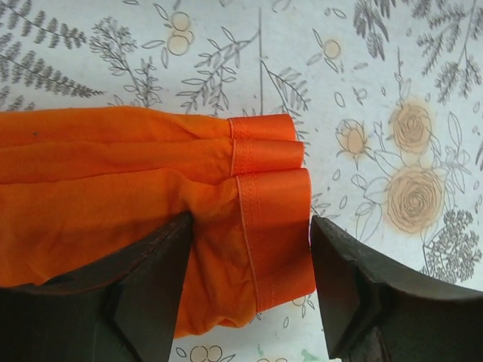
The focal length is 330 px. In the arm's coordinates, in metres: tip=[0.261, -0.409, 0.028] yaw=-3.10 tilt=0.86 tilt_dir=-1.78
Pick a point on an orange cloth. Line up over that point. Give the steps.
Orange cloth: at (65, 180)
Going straight down, the gripper lands at: (254, 225)
Offset right in the image ≈ -0.075 m
Offset up in the image ≈ 0.022 m
Image right, in the arm's axes = (cos(yaw), sin(yaw)) = (cos(-3.10), sin(-3.10)) = (-0.999, -0.042)
Image up, in the arm's axes = (-sin(yaw), cos(yaw)) = (0.042, -0.999)
Move = offset right × image right + offset up × image up = -0.075 × (-0.999, -0.042) + 0.022 × (0.042, -0.999) = (0.076, -0.019) m
Goal = tip + move = (0.261, -0.409) + (0.076, -0.019) = (0.337, -0.428) m
Length of the move = √(0.076² + (-0.019)²) = 0.078 m
Lined up before the move (within 0.02 m)? 0.078 ≥ 0.02, so no
